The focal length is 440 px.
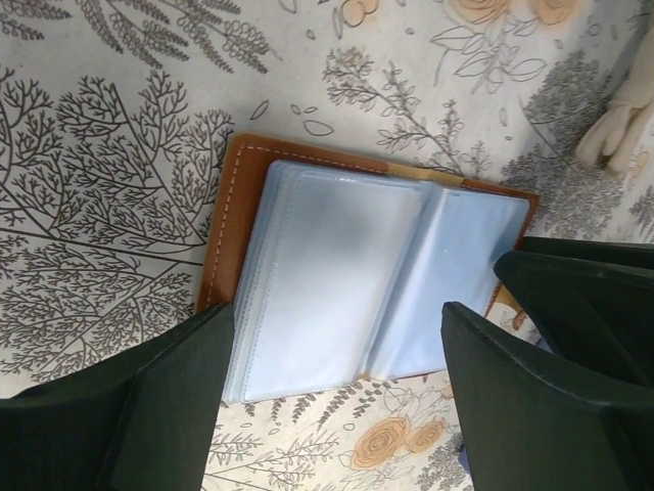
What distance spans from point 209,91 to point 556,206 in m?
0.190

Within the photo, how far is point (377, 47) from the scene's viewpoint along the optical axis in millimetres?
141

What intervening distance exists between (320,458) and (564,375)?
180mm

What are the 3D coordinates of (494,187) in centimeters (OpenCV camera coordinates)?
(7.6, -2.6, 19.7)

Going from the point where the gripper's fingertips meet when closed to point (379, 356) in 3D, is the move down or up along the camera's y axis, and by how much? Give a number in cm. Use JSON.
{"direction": "down", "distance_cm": 3.0}

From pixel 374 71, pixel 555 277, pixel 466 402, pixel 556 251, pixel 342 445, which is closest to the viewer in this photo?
pixel 466 402

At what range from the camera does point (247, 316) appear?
0.156 m

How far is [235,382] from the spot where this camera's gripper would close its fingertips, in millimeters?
53

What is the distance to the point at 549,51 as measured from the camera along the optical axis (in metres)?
0.178

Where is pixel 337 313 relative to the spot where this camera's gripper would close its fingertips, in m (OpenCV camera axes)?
(0.000, 0.007, 0.028)

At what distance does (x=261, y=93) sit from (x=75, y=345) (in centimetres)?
9.6

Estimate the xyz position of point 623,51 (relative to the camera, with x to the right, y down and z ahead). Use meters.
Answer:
(0.140, -0.092, 0.200)

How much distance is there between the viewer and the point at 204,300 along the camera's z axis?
0.494 ft

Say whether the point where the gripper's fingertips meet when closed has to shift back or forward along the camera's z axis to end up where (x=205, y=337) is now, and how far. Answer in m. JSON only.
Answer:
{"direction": "back", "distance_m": 0.030}

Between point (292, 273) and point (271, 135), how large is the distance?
0.048 meters

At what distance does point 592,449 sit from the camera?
5.9 centimetres

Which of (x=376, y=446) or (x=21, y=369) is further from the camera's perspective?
(x=376, y=446)

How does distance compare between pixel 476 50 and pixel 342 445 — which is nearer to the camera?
pixel 476 50

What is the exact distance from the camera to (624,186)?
0.257m

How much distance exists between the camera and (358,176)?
15.4 cm

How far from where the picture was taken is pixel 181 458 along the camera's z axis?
10.2cm

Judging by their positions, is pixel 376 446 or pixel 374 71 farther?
pixel 376 446

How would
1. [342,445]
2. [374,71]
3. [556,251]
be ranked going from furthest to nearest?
[342,445]
[556,251]
[374,71]

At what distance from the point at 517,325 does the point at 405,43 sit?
19.1cm

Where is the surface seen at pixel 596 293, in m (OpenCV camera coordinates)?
(0.111, 0.019, 0.174)

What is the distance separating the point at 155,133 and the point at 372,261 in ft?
0.300

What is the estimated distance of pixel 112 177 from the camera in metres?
0.121
